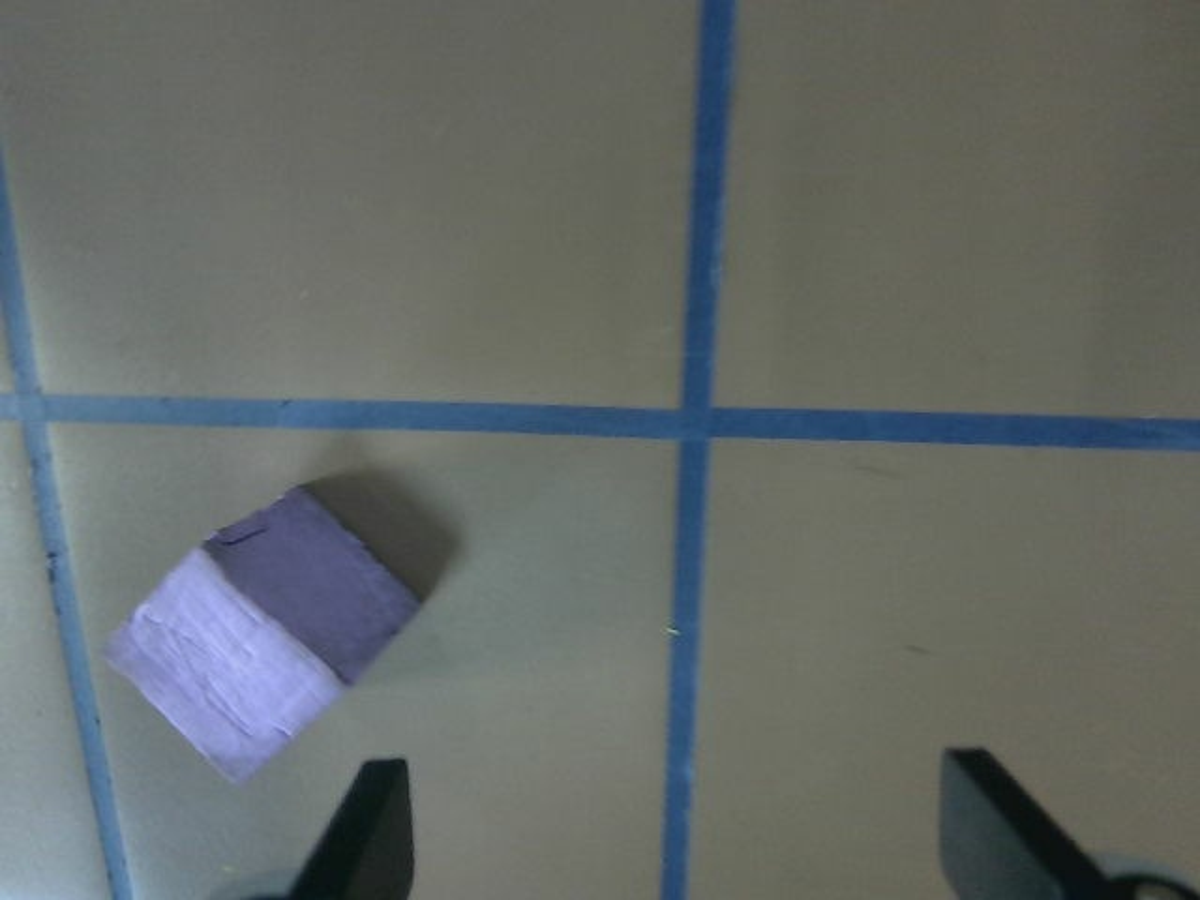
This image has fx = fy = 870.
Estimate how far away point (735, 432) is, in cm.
27.6
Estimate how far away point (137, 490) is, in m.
0.313
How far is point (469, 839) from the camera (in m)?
0.337
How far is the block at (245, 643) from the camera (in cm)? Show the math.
Real size: about 7.9 cm
Edges: (170, 720), (352, 535)
Size in pixels = sqrt((352 - 170)^2 + (720 - 535)^2) = 260 px
Depth = focal length * real size / size in pixels = 870 * 7.9 / 260 = 26.4 cm
